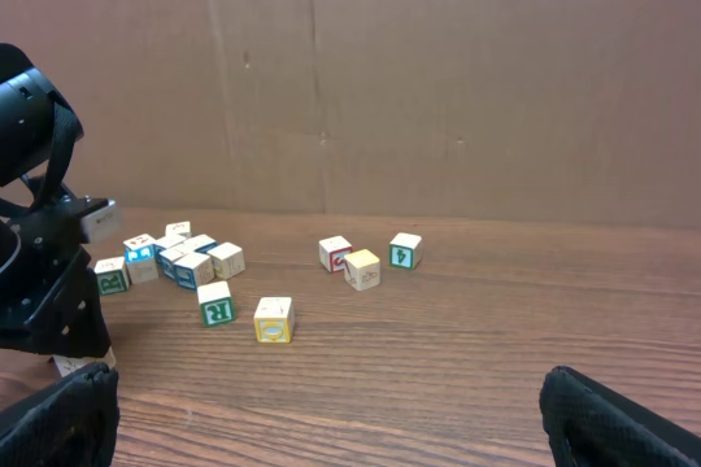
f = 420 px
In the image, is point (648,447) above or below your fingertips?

below

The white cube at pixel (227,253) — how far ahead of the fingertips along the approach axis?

about 358 millimeters

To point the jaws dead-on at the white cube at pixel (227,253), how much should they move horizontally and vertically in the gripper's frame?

132 millimeters left; 153 millimeters down

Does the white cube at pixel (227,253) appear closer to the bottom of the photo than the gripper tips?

no

